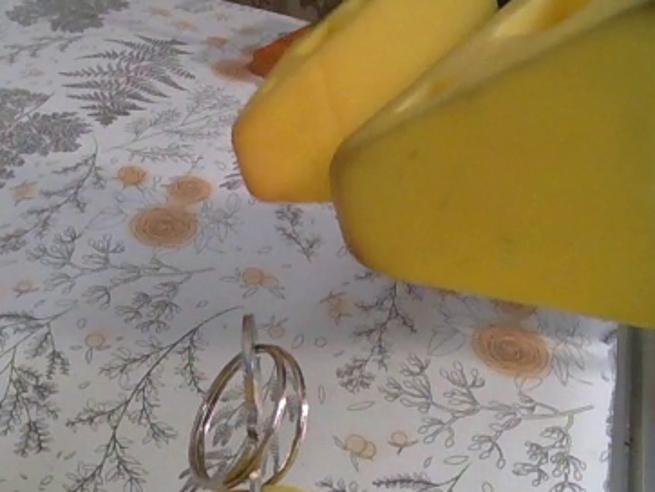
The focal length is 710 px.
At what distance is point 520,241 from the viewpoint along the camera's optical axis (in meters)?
0.074

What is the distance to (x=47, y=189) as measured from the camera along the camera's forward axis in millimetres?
418

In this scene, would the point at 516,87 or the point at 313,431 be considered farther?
the point at 313,431

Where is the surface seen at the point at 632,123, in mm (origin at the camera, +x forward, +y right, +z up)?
(65, 26, 11)

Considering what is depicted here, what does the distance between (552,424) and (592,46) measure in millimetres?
302

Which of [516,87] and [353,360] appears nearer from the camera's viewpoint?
[516,87]

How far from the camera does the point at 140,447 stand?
11.39 inches

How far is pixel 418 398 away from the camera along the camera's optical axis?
336 millimetres

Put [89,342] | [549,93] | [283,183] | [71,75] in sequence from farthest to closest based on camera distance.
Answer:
[71,75], [89,342], [283,183], [549,93]

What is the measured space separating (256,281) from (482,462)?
5.79 inches

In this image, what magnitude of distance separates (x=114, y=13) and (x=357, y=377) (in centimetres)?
46.0

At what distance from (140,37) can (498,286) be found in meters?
0.588

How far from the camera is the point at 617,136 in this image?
0.216 feet

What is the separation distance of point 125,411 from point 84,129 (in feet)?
0.812

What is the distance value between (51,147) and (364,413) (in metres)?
0.278

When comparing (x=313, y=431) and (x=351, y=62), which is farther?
(x=313, y=431)

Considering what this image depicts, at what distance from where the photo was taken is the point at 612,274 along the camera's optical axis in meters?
0.071

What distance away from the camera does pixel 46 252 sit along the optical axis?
37.4cm

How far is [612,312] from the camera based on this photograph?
0.073 m

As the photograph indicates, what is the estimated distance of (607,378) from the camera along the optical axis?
36.7 cm

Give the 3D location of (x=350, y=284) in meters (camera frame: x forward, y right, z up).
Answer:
(0.392, 0.012, -0.022)

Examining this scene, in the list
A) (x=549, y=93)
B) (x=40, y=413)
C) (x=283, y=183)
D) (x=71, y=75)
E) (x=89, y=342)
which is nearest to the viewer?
(x=549, y=93)

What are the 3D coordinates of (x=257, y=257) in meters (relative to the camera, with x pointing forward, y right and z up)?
(0.399, -0.040, -0.007)
